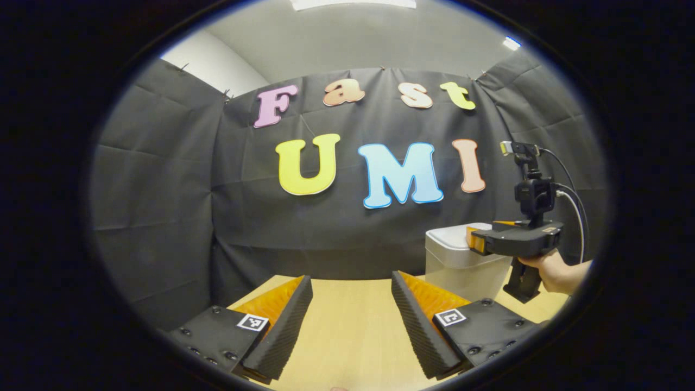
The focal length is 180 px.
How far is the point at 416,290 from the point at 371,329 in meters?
0.46

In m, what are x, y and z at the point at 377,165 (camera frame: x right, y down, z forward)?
(0.138, -0.186, 0.773)

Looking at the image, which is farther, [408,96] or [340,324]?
[408,96]

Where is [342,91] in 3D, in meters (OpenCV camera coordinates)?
(-0.028, -0.734, 0.836)

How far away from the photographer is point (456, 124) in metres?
0.75

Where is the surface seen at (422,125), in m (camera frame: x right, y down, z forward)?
(0.403, -0.462, 0.788)

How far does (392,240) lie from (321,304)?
0.45 meters

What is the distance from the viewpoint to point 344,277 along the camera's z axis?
77.6 centimetres

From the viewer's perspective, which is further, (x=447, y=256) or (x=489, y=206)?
(x=489, y=206)

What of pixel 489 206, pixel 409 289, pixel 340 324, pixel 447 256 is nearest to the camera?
pixel 409 289

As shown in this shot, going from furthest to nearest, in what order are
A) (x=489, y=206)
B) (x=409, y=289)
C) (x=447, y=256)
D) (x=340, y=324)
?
1. (x=489, y=206)
2. (x=340, y=324)
3. (x=447, y=256)
4. (x=409, y=289)

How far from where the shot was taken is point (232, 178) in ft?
2.79

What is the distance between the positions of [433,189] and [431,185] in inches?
0.76

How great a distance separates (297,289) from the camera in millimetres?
119

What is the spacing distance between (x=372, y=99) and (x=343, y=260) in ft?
3.21

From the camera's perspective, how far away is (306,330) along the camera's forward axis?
1.268ft

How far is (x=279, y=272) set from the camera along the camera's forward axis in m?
0.81

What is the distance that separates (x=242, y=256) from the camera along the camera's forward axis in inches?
32.66

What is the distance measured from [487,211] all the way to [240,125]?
62.99 inches

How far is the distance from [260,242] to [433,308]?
0.92 metres

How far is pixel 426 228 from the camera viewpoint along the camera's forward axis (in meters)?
0.74

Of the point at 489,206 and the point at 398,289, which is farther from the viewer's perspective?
the point at 489,206

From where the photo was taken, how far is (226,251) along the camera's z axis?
83.8 centimetres
